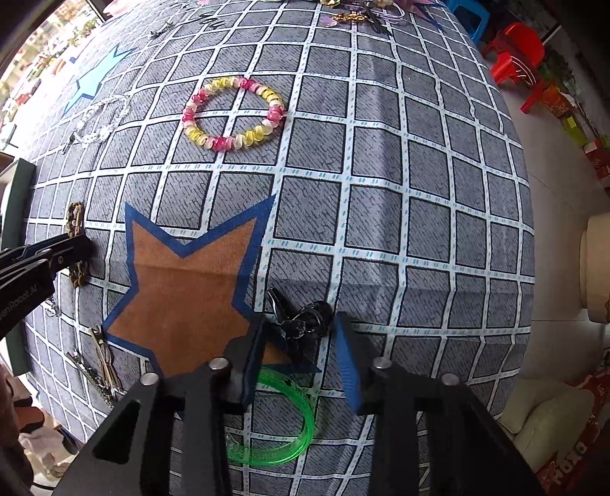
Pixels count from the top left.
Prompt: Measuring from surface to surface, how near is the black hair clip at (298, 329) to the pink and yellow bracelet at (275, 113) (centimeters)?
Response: 8.5

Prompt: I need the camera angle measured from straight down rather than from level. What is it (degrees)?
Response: 6

